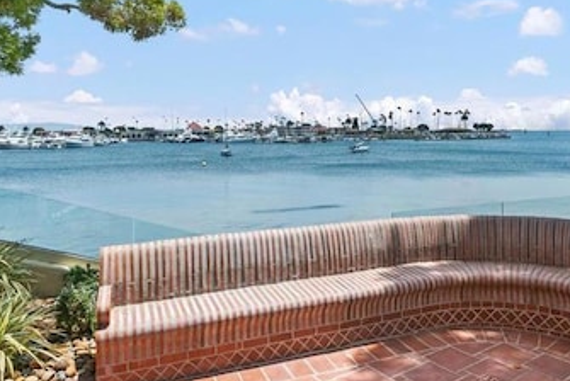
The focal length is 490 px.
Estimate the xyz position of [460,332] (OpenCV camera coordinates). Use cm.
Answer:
(160, 126, 443)

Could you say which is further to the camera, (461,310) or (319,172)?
(319,172)

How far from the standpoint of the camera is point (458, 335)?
4358mm

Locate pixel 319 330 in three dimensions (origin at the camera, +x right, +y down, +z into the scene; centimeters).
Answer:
(32, 113, 422)

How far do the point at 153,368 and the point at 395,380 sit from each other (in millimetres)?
1757

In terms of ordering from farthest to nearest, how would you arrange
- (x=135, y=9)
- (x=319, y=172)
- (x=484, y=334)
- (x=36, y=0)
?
(x=319, y=172)
(x=135, y=9)
(x=484, y=334)
(x=36, y=0)

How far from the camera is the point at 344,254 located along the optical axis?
4.80 metres

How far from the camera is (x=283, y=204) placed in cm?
2634

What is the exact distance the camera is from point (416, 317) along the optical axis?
447 cm

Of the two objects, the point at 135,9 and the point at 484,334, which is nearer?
the point at 484,334

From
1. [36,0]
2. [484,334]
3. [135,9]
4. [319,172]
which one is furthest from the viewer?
[319,172]

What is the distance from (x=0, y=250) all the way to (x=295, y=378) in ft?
11.3

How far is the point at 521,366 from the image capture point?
147 inches

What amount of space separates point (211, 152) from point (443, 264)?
78564mm

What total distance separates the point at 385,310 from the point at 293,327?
82 cm

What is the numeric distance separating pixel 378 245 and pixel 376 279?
1.64ft

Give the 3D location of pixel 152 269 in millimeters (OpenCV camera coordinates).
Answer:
(-1059, 626, 4421)

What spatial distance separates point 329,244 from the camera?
477 cm

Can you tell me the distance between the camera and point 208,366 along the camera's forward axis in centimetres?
404

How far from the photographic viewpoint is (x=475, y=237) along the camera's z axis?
494cm

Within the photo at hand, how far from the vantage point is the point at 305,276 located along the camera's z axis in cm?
470

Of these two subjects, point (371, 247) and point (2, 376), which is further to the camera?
point (371, 247)

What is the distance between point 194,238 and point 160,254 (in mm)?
307
